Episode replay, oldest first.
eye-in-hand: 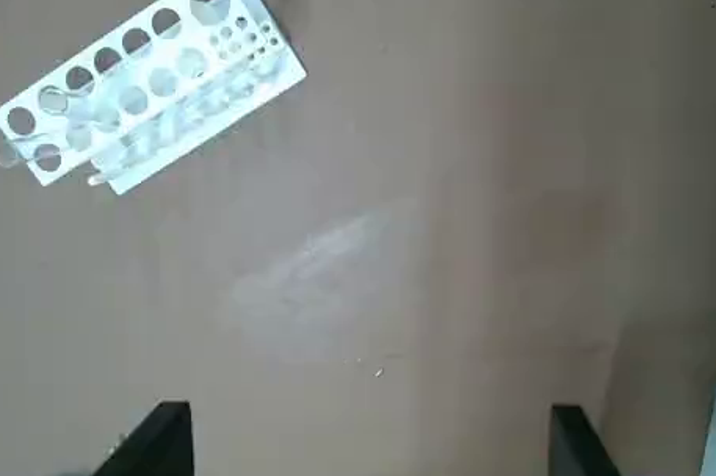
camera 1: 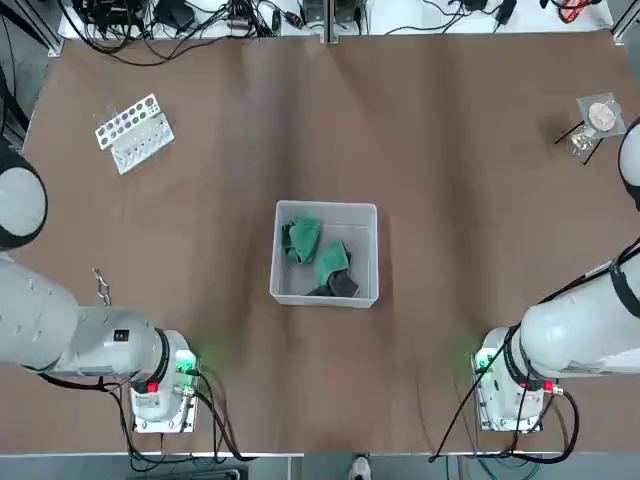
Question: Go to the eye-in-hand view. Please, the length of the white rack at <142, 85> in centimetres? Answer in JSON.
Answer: {"answer_cm": 24.0}

